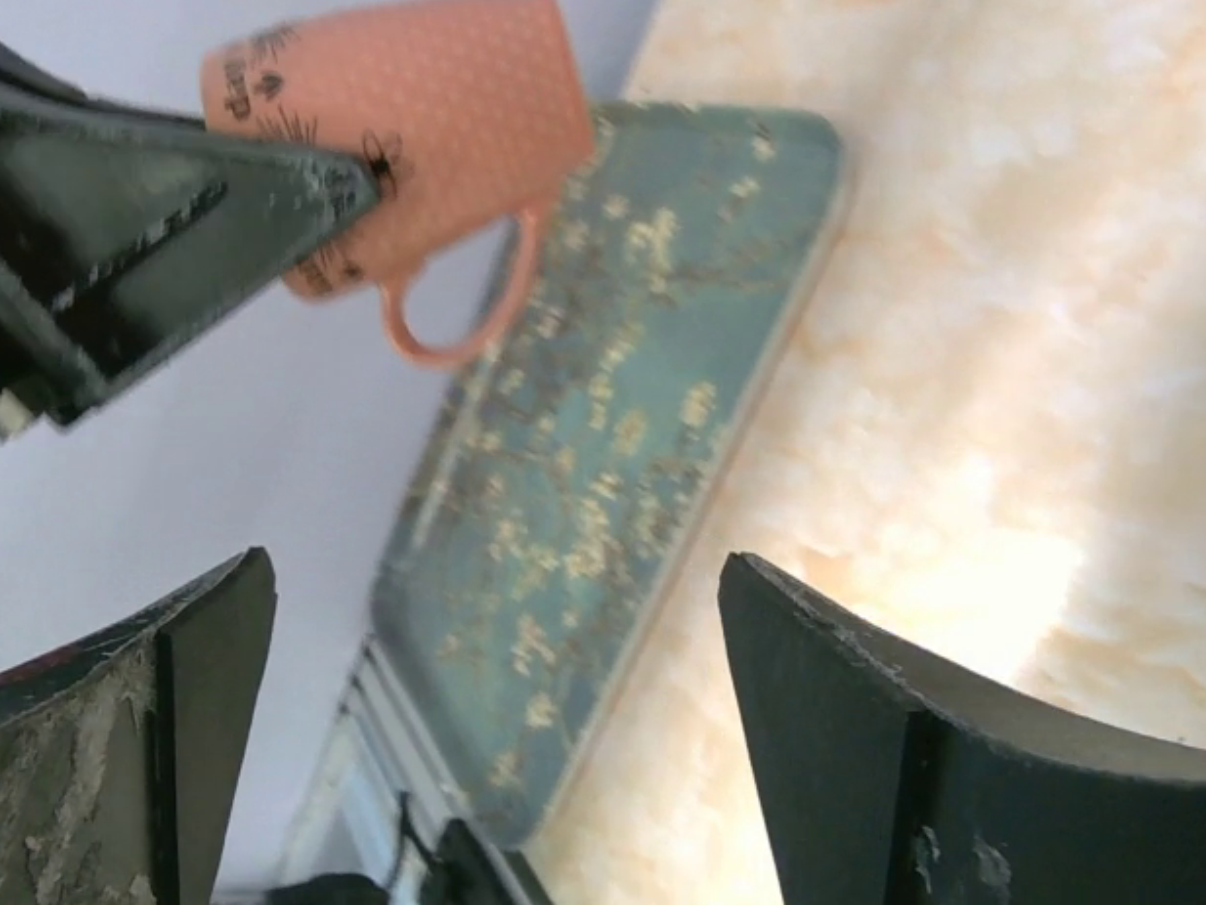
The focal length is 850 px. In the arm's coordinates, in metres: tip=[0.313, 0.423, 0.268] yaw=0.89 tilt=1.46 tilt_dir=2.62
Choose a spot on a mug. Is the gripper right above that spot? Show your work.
Mug: at (430, 85)
Going straight down, the gripper lands at: (1117, 727)
Error right in the picture: about 0.001 m
Error up in the picture: about 0.114 m
Picture right, in the arm's axes = (cos(yaw), sin(yaw)) = (cos(0.89), sin(0.89)) = (0.629, 0.777)
Picture up, in the arm's axes = (-sin(yaw), cos(yaw)) = (-0.777, 0.629)
Move = error right * picture right + error up * picture up = 0.001 * (0.629, 0.777) + 0.114 * (-0.777, 0.629) = (-0.088, 0.072) m
Goal = tip + move = (0.313, 0.423) + (-0.088, 0.072) = (0.225, 0.495) m
Length of the move = sqrt((-0.088)^2 + 0.072^2) = 0.114 m
Lined up (within 0.02 m)? 0.114 >= 0.02, so no
